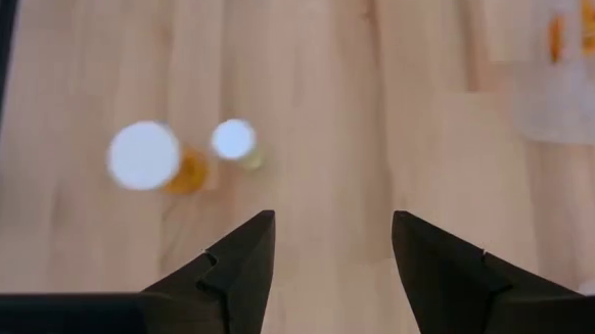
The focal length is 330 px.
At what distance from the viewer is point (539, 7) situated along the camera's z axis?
0.927ft

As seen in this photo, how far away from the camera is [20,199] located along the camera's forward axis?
0.927ft

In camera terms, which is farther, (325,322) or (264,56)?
(264,56)

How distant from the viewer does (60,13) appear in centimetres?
31.5

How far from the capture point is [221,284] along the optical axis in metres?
0.061

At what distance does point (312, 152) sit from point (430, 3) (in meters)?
0.172

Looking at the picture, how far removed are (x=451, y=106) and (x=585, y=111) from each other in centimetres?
10.9

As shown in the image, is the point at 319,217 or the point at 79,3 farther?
the point at 79,3

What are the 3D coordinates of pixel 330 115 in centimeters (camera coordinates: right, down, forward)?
(2.8, -4.3, 27.8)

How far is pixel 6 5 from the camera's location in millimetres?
321

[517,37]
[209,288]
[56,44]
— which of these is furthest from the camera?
[56,44]

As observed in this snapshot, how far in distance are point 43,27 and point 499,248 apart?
440 millimetres

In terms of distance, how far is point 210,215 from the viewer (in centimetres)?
26.9

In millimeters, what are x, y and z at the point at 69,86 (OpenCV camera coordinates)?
(-203, -72, 300)

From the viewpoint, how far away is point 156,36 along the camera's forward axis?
304mm

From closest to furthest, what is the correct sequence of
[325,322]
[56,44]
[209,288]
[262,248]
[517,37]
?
[209,288], [262,248], [325,322], [517,37], [56,44]

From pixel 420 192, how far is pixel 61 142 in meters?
0.304

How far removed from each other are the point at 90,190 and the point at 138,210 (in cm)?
4.6

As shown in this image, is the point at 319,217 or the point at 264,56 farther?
the point at 264,56

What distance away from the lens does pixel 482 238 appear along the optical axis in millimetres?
251

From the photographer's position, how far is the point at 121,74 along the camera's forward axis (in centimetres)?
29.9

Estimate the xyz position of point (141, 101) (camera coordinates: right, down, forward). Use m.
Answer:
(-0.135, -0.057, 0.292)

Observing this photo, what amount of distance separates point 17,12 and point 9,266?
23.1 cm
